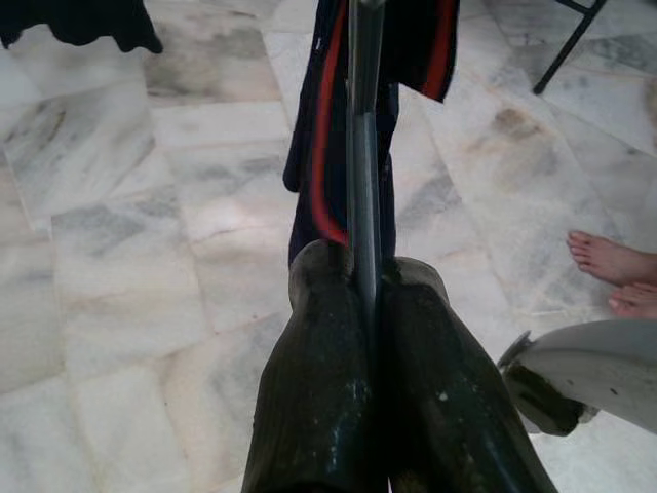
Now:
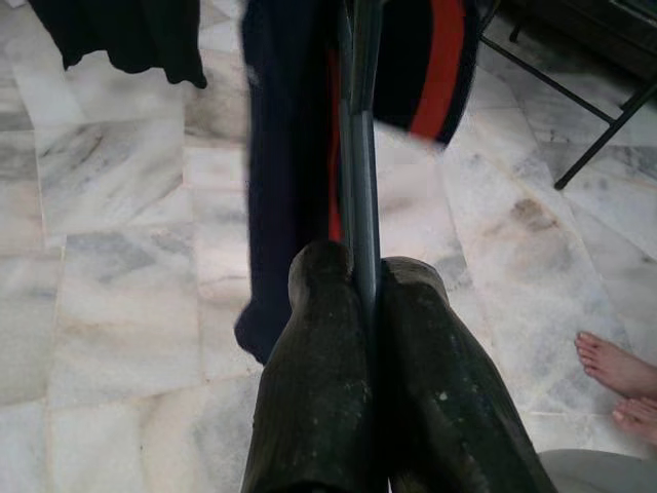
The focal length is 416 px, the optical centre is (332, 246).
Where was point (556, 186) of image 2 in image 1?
[535, 91]
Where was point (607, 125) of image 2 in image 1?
[581, 18]
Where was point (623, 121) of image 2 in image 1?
[595, 11]
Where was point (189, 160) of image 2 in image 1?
[158, 122]
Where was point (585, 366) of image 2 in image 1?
[579, 263]
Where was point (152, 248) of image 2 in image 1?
[138, 215]
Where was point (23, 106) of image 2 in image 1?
out of view
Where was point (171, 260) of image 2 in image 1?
[160, 224]
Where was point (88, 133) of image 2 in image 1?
[49, 109]
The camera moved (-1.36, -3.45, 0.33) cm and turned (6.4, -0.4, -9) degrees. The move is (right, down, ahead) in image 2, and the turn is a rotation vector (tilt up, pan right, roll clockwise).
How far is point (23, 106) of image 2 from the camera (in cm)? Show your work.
Same point in image 1: out of view, so can't triangulate
Depth ≈ 100.3 cm
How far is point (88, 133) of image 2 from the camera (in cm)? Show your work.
Same point in image 1: (49, 109)
Lens distortion: small
Without the rotation = (49, 109) rotated by (-6.4, 0.4, 9) degrees = (83, 119)
Parallax in y = 119 - 133 = -14 px
Pixels from centre = 119 - 246 = -127 px
Depth = (focal length × move down - pixels from centre × move ahead) / parallax = (416 × (-3.45) - (-127) × 0.33) / (-14) = (-1435.2 - (-41.91)) / (-14) = -1393.29 / (-14) = 99.5 cm
